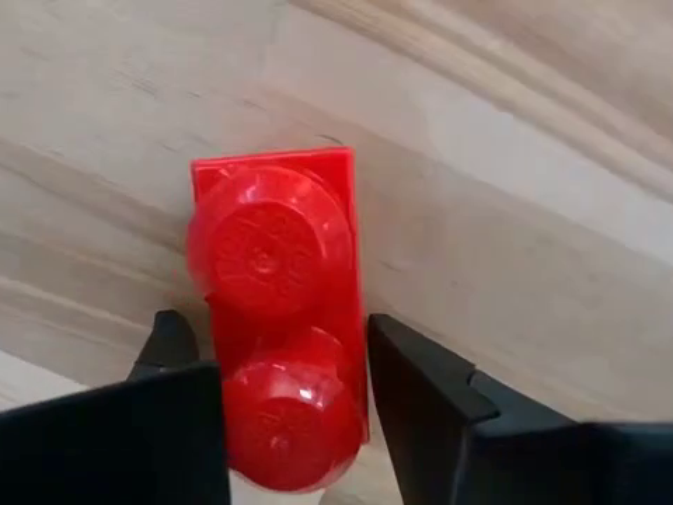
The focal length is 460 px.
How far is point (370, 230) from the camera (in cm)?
10.3
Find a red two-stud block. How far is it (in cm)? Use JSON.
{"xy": [275, 253], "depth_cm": 7.6}
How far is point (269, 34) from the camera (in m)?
0.10
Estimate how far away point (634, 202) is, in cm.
10.0
